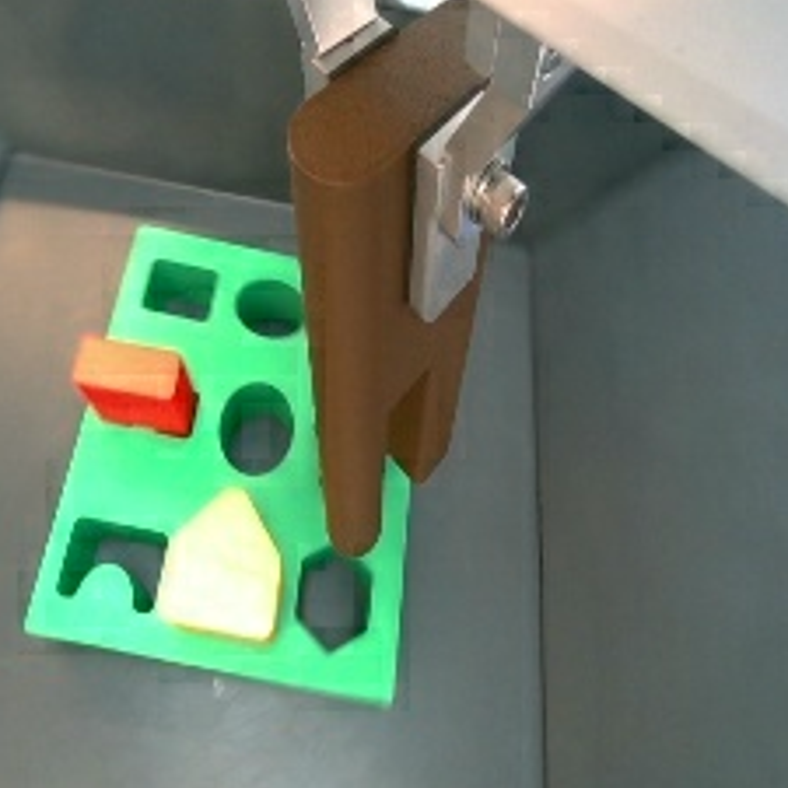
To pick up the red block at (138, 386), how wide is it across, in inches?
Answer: 1.9 in.
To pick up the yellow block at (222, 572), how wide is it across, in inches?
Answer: 2.4 in.
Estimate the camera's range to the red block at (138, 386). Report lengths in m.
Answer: 0.334 m.
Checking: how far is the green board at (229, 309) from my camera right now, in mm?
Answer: 414 mm.
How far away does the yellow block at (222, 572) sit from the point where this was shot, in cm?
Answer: 30.3 cm.
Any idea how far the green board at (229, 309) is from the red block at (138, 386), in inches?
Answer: 3.8 in.
